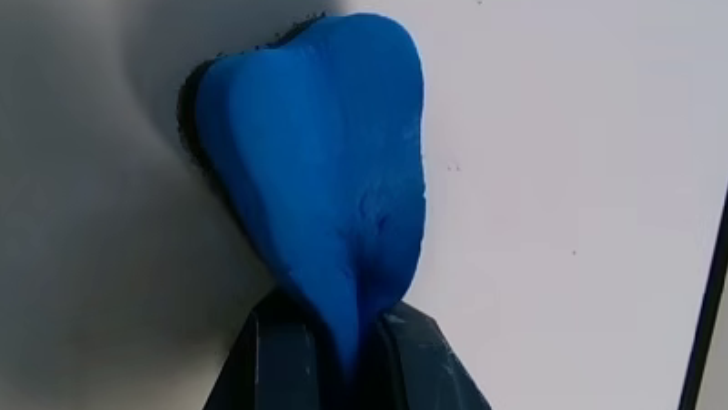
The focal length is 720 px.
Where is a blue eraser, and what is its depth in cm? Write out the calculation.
Pixel: (321, 181)
Endpoints: (250, 243), (421, 132)
Size in pixels = √((421 − 250)² + (243 − 132)²) = 204 px
Real size ≈ 3.2 cm
Depth = focal length × real size ÷ size in pixels = 720 × 3.2 ÷ 204 = 11.3 cm
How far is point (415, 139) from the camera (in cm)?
11.1
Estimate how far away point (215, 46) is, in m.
0.117
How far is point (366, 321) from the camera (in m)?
0.113
